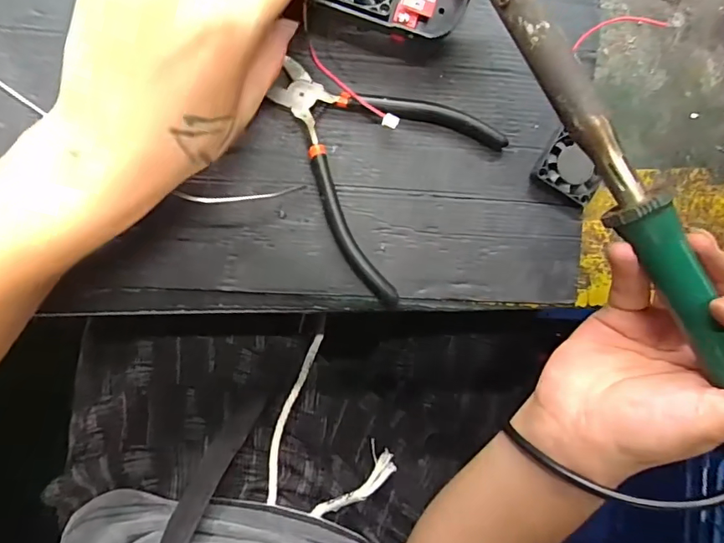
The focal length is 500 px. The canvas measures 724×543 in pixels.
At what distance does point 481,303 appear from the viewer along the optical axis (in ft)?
1.040

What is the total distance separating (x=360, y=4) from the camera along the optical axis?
0.272m

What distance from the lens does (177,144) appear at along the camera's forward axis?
22.4 centimetres

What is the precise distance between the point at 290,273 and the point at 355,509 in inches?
9.22

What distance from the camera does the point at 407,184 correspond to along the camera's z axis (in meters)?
0.312

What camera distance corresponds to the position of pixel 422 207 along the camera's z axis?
1.023 ft

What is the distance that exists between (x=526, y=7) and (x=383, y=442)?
0.357 meters

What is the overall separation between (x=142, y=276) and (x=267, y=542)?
8.53 inches

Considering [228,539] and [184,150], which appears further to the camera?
[228,539]

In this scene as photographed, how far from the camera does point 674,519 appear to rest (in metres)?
0.881

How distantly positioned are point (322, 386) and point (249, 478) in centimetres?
9.5

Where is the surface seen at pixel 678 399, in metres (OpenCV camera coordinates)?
(0.144, 0.058, 0.225)

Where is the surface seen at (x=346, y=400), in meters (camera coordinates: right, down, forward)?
(-0.014, 0.116, 0.458)

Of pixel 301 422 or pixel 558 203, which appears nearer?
pixel 558 203

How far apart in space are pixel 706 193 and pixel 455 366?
0.822 ft

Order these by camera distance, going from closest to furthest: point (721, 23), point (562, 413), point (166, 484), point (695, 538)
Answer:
point (562, 413)
point (721, 23)
point (166, 484)
point (695, 538)

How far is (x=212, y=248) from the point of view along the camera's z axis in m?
0.306

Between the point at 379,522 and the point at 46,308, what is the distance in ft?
1.011

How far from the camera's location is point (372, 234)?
0.310 metres

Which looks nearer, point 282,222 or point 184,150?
point 184,150

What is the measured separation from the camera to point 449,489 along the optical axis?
351 mm

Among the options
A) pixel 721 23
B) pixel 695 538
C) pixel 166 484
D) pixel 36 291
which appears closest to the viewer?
pixel 36 291

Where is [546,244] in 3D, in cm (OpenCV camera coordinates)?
(11.8, -1.7, 31.5)
